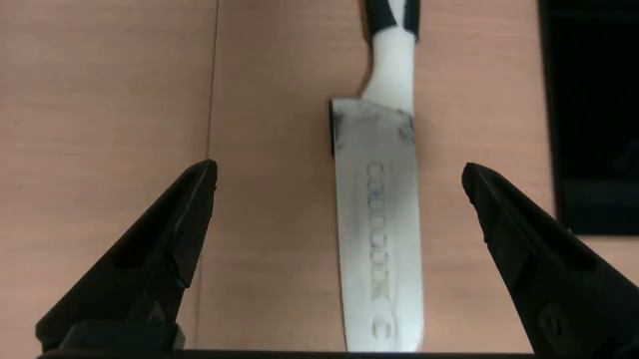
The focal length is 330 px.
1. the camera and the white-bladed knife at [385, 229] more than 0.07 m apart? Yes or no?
Yes
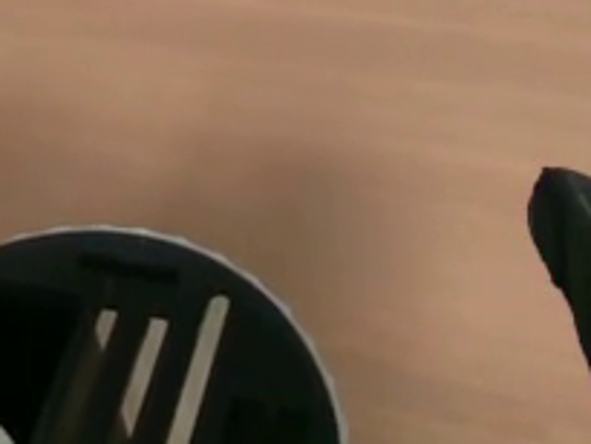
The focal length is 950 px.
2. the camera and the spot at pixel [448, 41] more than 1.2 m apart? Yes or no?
No
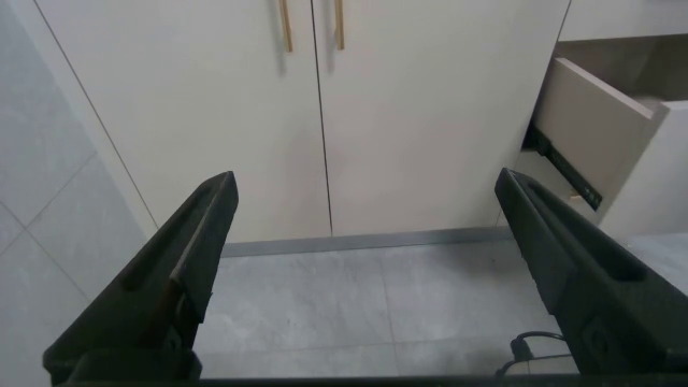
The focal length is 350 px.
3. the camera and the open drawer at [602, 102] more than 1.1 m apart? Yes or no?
No
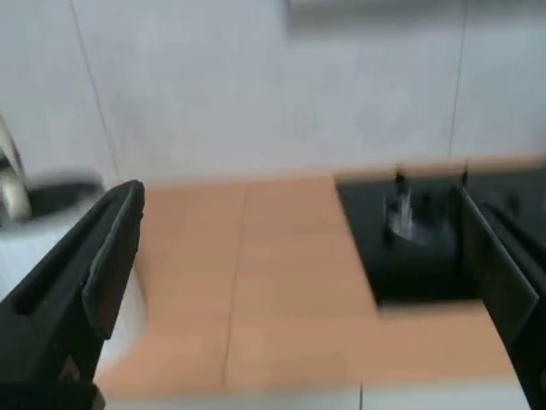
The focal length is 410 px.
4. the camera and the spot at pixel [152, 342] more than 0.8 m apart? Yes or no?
No
